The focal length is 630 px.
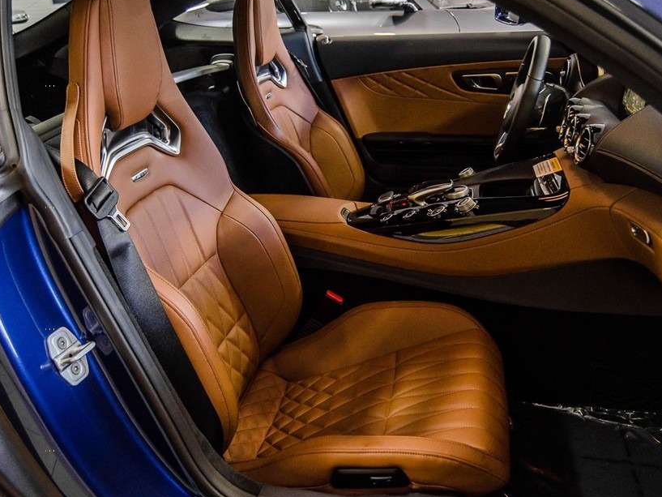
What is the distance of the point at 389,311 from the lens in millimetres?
1515

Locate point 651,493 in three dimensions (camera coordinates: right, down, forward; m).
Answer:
(0.66, 0.50, 1.36)

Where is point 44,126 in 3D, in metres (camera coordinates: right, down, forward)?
(-0.61, -0.26, 1.31)

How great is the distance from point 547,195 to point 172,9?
105 cm

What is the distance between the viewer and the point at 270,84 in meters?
2.21

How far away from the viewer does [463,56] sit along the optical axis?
8.53 feet

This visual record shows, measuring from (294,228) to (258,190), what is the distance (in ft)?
2.09

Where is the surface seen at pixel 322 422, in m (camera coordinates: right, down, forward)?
(-0.02, 0.37, 1.35)

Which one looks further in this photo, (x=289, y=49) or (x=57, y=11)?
(x=289, y=49)

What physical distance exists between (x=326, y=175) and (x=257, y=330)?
3.68 feet

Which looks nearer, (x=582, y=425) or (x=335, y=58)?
(x=582, y=425)

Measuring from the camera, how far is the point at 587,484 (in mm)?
1381

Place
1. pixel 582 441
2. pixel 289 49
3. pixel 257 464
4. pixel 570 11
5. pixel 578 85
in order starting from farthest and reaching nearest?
1. pixel 289 49
2. pixel 578 85
3. pixel 582 441
4. pixel 257 464
5. pixel 570 11

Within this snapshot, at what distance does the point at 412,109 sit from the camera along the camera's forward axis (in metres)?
2.68

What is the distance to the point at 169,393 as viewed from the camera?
107 cm

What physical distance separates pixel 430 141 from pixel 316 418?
5.23ft

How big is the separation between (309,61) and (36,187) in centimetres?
195

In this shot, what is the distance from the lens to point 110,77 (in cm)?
107

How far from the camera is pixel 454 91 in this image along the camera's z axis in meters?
2.63

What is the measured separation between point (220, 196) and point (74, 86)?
466 millimetres

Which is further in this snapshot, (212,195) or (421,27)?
(421,27)

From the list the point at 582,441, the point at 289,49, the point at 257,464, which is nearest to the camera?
the point at 257,464

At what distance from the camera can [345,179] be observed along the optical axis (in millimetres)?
2499
